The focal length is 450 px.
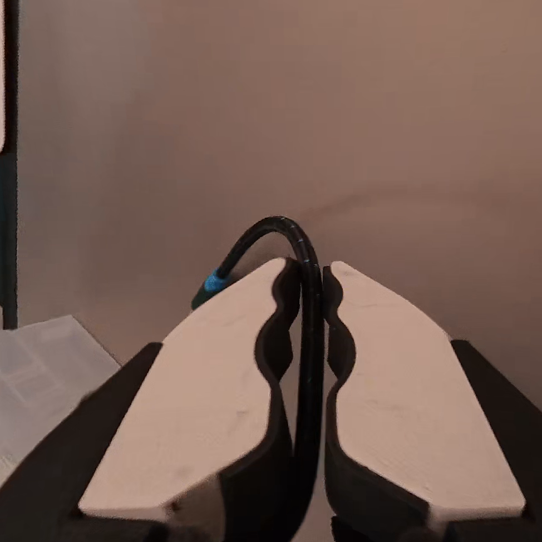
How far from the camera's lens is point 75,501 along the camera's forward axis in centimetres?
6.6

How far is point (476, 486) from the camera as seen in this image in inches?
2.43

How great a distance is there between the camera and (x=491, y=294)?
0.609 ft

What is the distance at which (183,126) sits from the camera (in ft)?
0.88

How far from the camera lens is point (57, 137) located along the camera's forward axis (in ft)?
1.13

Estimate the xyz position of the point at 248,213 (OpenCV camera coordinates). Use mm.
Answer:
(-10, -31, 257)

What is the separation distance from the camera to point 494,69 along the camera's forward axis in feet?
0.54

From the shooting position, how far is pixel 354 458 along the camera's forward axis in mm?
67

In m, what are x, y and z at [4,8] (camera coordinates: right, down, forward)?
(-0.174, -0.174, 0.333)

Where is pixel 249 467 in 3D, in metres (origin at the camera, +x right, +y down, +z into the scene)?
(-0.003, 0.031, 0.068)

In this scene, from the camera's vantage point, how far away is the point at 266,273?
11.9cm

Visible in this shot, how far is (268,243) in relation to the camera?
0.25 meters
